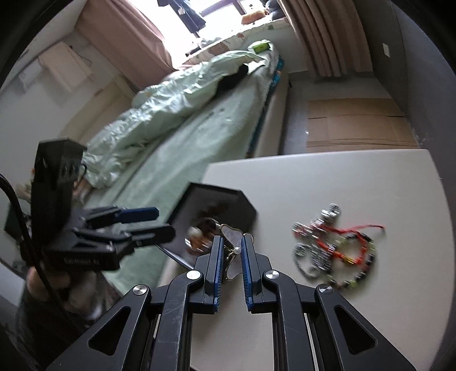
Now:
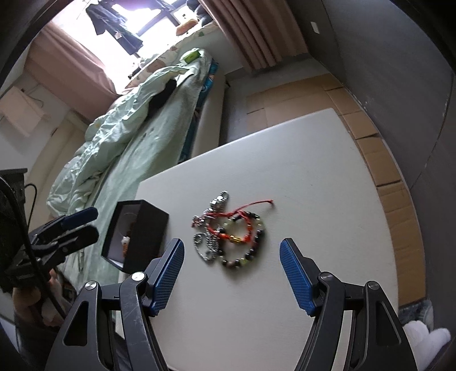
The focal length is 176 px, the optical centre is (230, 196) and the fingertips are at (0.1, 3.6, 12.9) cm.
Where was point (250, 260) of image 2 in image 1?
[358, 284]
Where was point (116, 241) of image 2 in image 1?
[180, 230]
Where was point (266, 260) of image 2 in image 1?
[375, 287]
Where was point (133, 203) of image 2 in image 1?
[218, 190]
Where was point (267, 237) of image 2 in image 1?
[377, 263]
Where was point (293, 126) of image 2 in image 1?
[388, 157]
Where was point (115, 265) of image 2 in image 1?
[176, 260]
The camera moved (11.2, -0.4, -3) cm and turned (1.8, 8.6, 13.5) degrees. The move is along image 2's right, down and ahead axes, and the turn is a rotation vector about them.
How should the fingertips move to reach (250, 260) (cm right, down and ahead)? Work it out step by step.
Same point in image 1: (358, 284)
Lens distortion: too large to triangulate
Depth ≈ 18.2 cm
Right of the camera ≈ 2.2 cm
Down from the camera ≈ 6.9 cm
From the fingertips = (right, down, depth) - fingertips = (2.2, 6.9, 18.2) - (0.1, 3.6, 12.9) = (2.1, 3.3, 5.3) cm
Between the fingers? no
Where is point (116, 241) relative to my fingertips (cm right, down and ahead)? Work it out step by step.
Same point in image 1: (180, 230)
Lens distortion: too large to triangulate
Depth ≈ 27.8 cm
Right of the camera ≈ -21.8 cm
Down from the camera ≈ 8.7 cm
From the fingertips = (right, down, depth) - fingertips = (-21.8, 8.7, 27.8) - (0.1, 3.6, 12.9) = (-21.9, 5.1, 14.9) cm
Between the fingers? no
